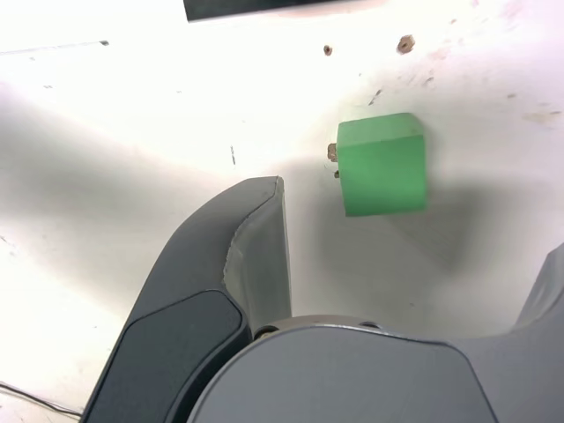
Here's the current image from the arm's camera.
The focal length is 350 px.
How far is the bare white table at (132, 115) to pixel (373, 100)? Tell me briefly.

I get 146 mm.

Which would the camera see as farther away: pixel (85, 316) or pixel (373, 100)? Tell me briefly.

Farther: pixel (85, 316)

How far is pixel (85, 316) from pixel (63, 194)? Tell me briefly.

About 138 mm apart.

Tell me the distance from the viewpoint to pixel (300, 200). Tell me briefly.

Estimated at 225 mm.

Estimate the distance that separates pixel (115, 359) and pixel (300, 200). Tell me briefly.

Looks like 171 mm.

